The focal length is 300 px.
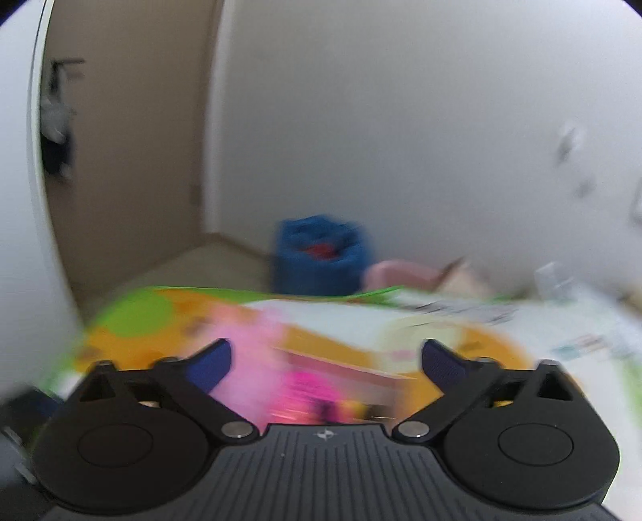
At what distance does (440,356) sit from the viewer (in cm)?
11.3

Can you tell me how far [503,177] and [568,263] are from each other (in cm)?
38.5

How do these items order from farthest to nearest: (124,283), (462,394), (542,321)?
(124,283) → (542,321) → (462,394)

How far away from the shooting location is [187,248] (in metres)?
1.510

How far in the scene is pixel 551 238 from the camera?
802 millimetres

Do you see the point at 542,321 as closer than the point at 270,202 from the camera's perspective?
Yes

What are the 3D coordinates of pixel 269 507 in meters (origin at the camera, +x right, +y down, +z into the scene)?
(-0.008, 0.036, 0.035)

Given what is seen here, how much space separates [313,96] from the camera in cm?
104.5

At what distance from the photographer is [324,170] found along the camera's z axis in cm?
115.7

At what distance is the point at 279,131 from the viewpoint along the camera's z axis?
1181 millimetres

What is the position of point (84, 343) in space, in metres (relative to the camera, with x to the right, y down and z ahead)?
(-0.305, 0.091, 0.282)

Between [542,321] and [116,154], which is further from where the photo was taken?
[116,154]

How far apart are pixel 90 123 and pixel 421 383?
1.286 m

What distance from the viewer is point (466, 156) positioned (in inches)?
34.15

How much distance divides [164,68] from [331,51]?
2.317 ft

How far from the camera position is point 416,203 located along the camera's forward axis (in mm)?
1025

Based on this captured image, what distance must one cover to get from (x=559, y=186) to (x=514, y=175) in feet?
0.554

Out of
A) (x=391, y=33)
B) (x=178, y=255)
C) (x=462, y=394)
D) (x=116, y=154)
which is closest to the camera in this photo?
(x=462, y=394)

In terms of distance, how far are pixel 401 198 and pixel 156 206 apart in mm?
1090

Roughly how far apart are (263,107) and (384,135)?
0.571 metres

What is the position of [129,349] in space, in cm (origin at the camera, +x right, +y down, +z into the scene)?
(-23.3, 9.3, 29.3)

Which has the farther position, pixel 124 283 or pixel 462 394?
pixel 124 283

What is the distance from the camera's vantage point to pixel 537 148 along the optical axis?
28.52 inches
